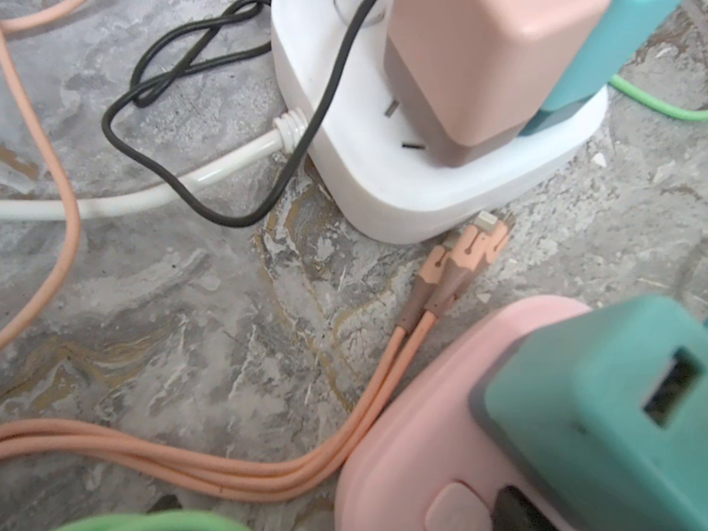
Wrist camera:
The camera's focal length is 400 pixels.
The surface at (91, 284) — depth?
0.130 meters

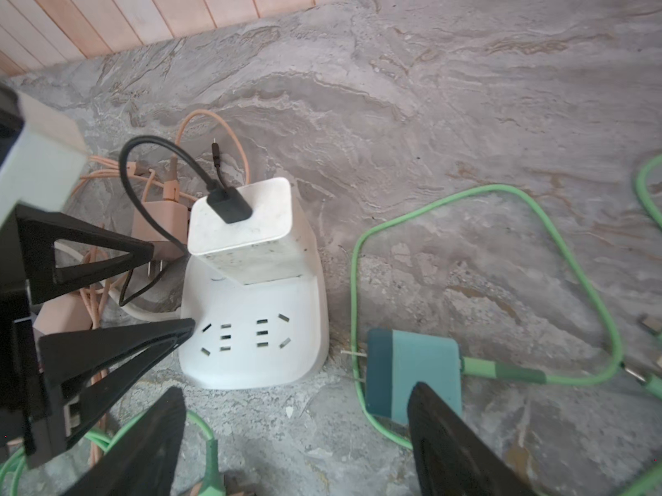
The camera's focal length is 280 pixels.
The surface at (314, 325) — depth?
0.163 meters

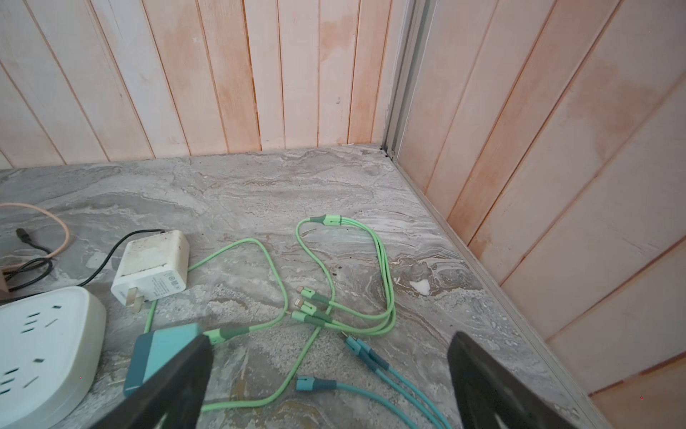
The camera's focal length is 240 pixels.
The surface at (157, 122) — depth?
0.434 meters

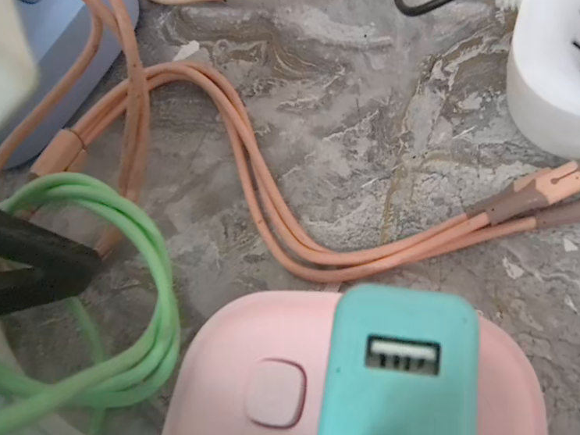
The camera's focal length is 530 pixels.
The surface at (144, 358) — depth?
0.156 meters

